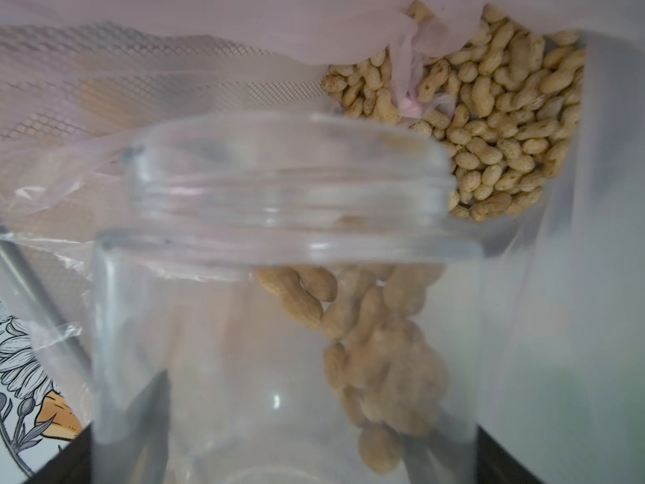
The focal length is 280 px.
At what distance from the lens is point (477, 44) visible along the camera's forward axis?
20.5 centimetres

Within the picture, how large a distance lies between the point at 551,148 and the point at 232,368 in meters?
0.26

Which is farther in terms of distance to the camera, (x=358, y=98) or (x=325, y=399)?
(x=358, y=98)

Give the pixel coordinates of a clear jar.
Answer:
(283, 232)

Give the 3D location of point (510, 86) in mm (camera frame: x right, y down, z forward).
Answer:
(130, -103, 213)

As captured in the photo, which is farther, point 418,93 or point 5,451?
point 5,451

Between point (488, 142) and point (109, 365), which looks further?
point (488, 142)

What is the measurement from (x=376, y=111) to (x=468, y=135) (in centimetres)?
7.4

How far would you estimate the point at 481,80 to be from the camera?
0.21m

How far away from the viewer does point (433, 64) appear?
0.713 feet

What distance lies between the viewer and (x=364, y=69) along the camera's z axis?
0.23 meters

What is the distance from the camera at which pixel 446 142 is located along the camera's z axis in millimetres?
243

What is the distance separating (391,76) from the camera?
0.22m

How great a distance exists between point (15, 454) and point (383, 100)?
0.48 meters

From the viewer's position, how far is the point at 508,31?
0.646 ft

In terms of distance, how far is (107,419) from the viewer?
50 millimetres

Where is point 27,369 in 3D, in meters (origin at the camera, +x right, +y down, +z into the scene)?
(-0.351, 0.143, 0.290)

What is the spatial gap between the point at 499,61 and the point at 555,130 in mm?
60
